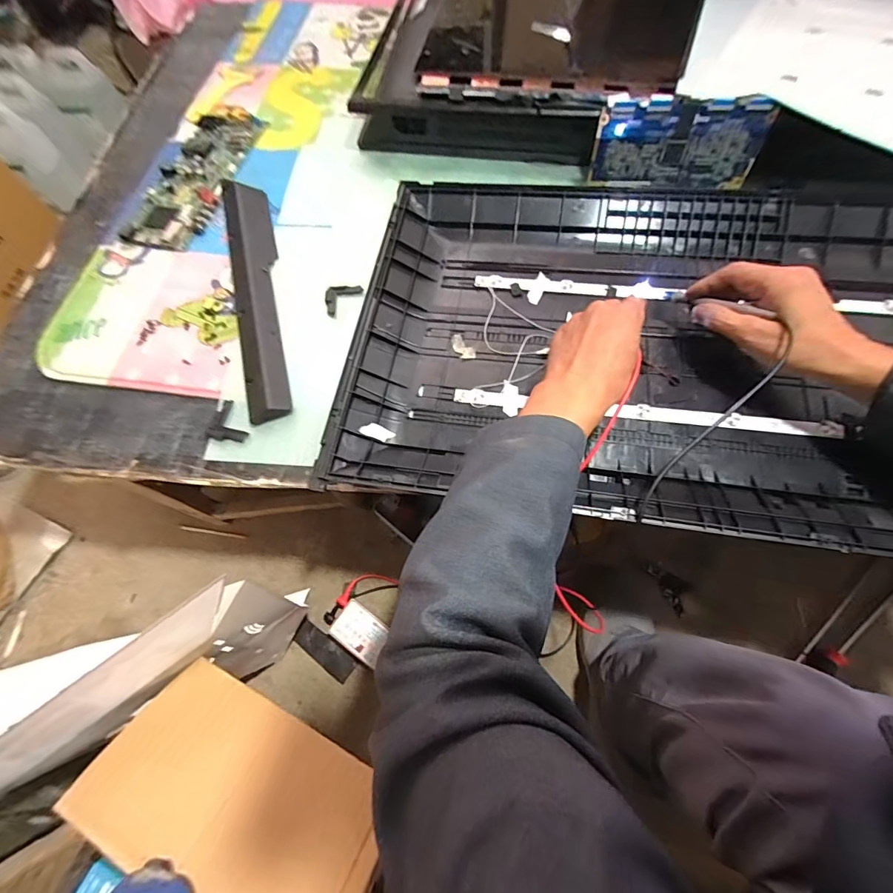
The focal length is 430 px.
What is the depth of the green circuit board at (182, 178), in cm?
62.3
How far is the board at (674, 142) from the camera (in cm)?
54.8
